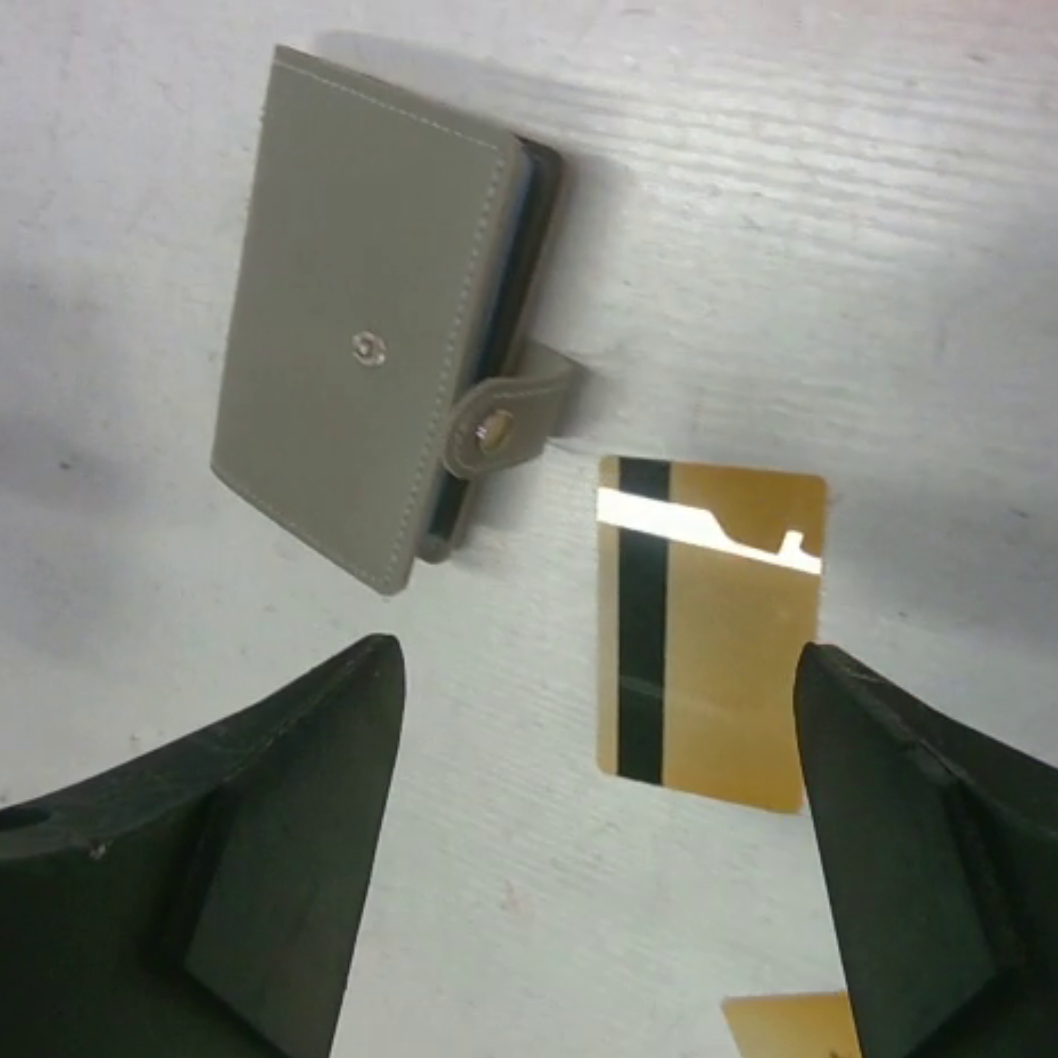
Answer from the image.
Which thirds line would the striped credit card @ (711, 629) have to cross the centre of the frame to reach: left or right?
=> Left
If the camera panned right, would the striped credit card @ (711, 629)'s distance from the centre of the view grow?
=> No
